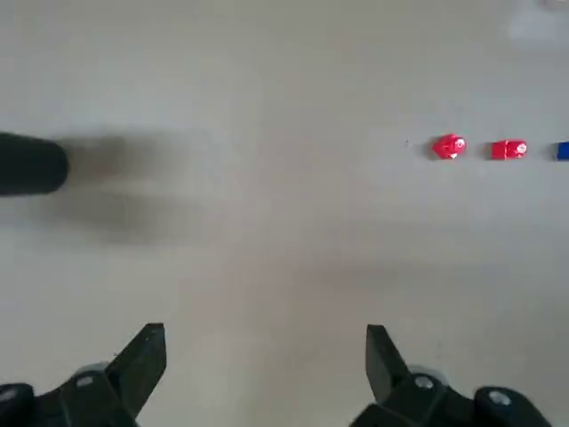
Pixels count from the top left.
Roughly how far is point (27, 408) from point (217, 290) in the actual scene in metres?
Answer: The distance is about 0.559 m.
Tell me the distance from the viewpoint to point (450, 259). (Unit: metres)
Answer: Its depth is about 0.657 m.
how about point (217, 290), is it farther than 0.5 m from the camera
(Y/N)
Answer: Y.
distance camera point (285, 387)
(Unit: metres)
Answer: Maybe 0.669 m.
